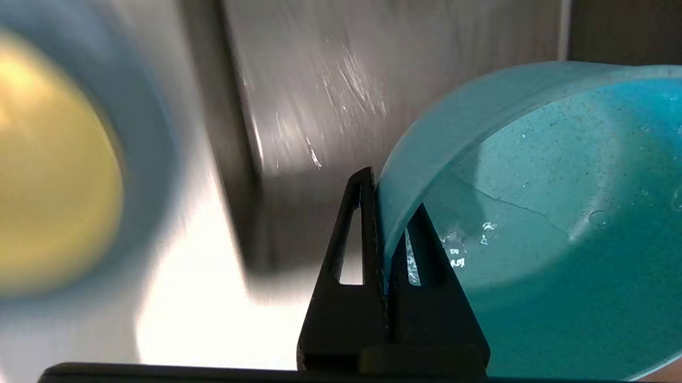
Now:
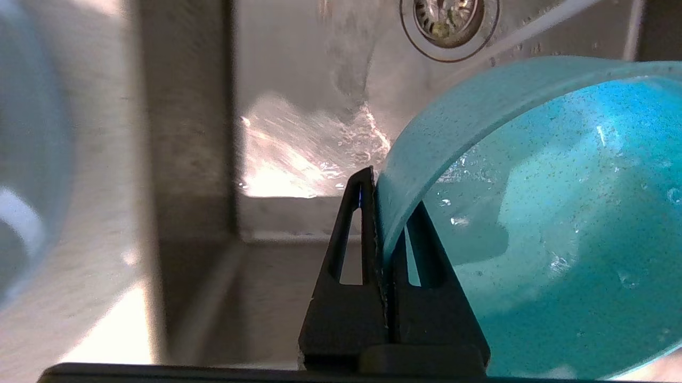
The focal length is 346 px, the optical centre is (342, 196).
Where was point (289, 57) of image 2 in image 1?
[275, 37]
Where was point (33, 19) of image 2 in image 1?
[132, 58]
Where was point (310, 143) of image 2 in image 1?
[306, 109]
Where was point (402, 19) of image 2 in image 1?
out of view
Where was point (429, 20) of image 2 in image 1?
out of view
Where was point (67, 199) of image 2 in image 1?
[169, 179]
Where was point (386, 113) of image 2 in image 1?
[365, 72]
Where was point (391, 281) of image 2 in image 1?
on the gripper
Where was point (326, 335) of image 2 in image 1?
on the gripper
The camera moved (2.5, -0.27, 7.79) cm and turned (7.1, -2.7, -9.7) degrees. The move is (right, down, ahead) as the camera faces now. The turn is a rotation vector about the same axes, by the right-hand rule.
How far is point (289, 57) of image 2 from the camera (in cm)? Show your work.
Match in image 1: (275, 37)
Lens distortion: small
With the camera's turn undone = (275, 37) rotated by (-7.1, 2.7, 9.7) degrees = (317, 80)
Disparity in x = 317 - 289 = 28 px
Pixels from centre = 317 - 342 = -25 px
Depth = (focal length * move right - pixels from centre * move ahead) / disparity = (346 * 2.5 - (-25) * 7.79) / 28 = (865 - (-194.75)) / 28 = 1059.75 / 28 = 37.8 cm
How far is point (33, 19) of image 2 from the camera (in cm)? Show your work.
Match in image 1: (132, 58)
Lens distortion: small
With the camera's turn undone = (132, 58) rotated by (-7.1, 2.7, 9.7) degrees = (183, 79)
Disparity in x = 183 - 33 = 150 px
Pixels from centre = 183 - 342 = -159 px
Depth = (focal length * move right - pixels from centre * move ahead) / disparity = (346 * 2.5 - (-159) * 7.79) / 150 = (865 - (-1238.61)) / 150 = 2103.61 / 150 = 14.0 cm
